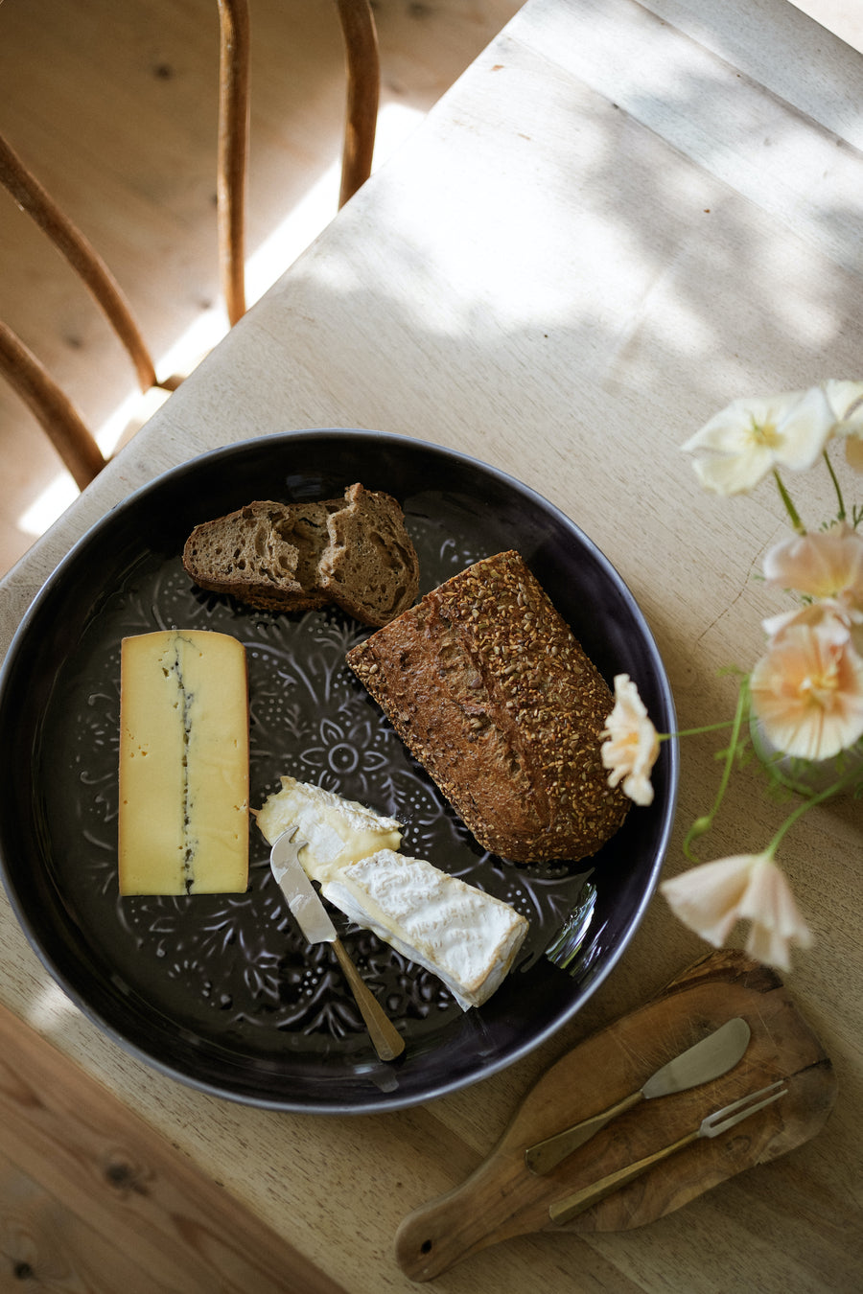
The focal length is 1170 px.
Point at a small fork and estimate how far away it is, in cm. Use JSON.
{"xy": [647, 1164], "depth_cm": 65.4}
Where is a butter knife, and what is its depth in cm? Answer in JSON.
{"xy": [326, 934], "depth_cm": 67.7}
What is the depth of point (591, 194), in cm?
77.0
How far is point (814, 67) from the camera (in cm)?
78.2
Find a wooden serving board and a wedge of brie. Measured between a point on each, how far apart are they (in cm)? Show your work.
Wooden serving board: at (641, 1126), depth: about 66.8 cm
Wedge of brie: at (397, 890), depth: about 68.0 cm
Gap across the image: about 19.2 cm
Depth gap = 68.0 - 66.8 = 1.2 cm
Distance = sqrt(gap across the image^2 + depth gap^2) = sqrt(19.2^2 + 1.2^2) = 19.2 cm
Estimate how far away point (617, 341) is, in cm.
75.7
